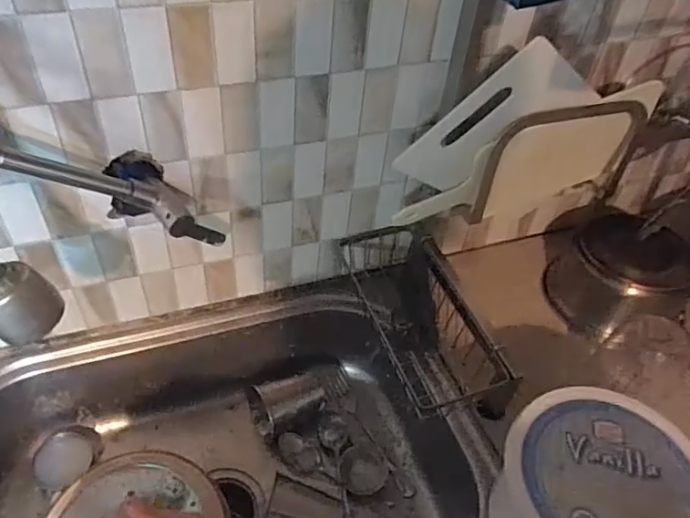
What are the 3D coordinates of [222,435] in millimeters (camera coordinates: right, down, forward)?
(-171, 246, 739)

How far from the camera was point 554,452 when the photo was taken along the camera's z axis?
47.7cm

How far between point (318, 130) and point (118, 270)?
27.7cm

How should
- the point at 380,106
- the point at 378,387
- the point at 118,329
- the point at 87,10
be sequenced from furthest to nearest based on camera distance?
1. the point at 378,387
2. the point at 118,329
3. the point at 380,106
4. the point at 87,10

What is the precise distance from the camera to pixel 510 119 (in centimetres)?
55.8

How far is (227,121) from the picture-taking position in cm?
52.6

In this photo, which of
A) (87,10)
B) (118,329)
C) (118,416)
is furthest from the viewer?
(118,416)

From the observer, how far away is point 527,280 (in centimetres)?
84.6

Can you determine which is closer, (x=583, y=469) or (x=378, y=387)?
(x=583, y=469)

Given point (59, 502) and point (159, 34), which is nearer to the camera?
point (159, 34)

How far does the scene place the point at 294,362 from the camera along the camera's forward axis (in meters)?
0.80

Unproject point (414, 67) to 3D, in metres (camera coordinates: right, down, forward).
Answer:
(0.072, -0.202, 0.568)

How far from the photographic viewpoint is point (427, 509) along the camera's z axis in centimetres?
67.1

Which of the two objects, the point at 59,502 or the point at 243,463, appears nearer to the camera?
the point at 59,502

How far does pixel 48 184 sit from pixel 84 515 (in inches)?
13.85

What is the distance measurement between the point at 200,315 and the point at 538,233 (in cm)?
52.4

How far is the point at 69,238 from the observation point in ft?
1.81

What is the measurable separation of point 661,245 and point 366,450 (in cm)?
47.3

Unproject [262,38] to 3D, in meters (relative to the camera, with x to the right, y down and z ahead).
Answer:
(-0.076, -0.200, 0.483)

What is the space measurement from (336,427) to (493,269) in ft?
1.17

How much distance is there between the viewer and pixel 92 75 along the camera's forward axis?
17.56 inches

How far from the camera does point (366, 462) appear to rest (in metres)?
0.72

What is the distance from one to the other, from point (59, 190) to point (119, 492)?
1.100ft
